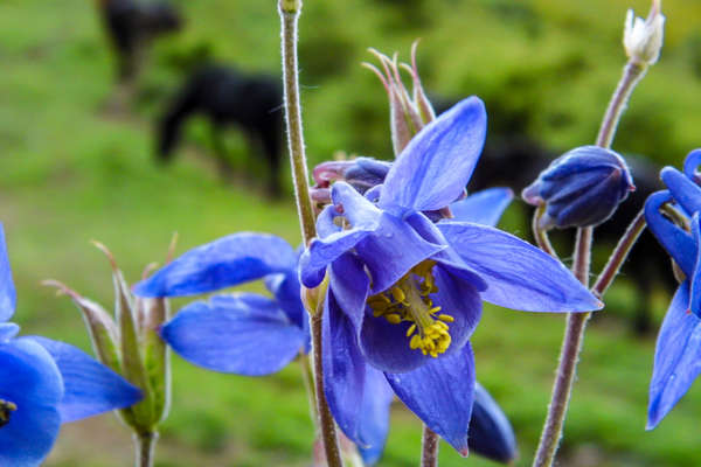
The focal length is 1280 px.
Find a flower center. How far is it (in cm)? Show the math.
Position in the image: (416, 309)
Endpoints: (400, 279), (439, 353)
Span in pixels = sqrt((439 - 400)^2 + (353 - 279)^2) = 84 px
Physical span: about 1.2 cm
Depth = focal length * physical span / span in pixels = 1280 * 1.2 / 84 = 18.3 cm
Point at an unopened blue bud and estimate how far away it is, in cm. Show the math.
Position in the image: (581, 188)
Endpoints: (529, 203), (629, 169)
Span in pixels = sqrt((629 - 529)^2 + (203 - 169)^2) = 106 px
Physical span: about 1.6 cm
Depth = focal length * physical span / span in pixels = 1280 * 1.6 / 106 = 19.3 cm
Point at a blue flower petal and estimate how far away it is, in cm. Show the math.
Position in the image: (220, 265)
Endpoints: (134, 288), (291, 246)
Span in pixels = sqrt((291 - 134)^2 + (288 - 246)^2) = 163 px
Physical span: about 2.7 cm
Depth = focal length * physical span / span in pixels = 1280 * 2.7 / 163 = 21.2 cm
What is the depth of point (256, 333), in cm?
22.2
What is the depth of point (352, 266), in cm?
17.2
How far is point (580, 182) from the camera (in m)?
0.199
